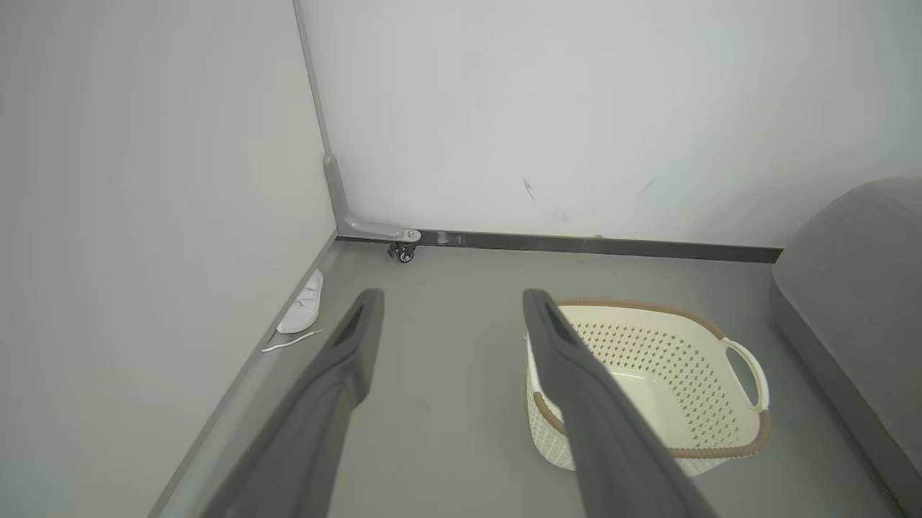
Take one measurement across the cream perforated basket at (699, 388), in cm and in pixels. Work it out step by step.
True span ≈ 23.5 cm
Edge pixels: (632, 301), (750, 454)
Apparent span = √((750 − 632)² + (454 − 301)²) = 193 px
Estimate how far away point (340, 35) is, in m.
0.65
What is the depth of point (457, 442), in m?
0.54
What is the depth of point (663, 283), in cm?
81.8
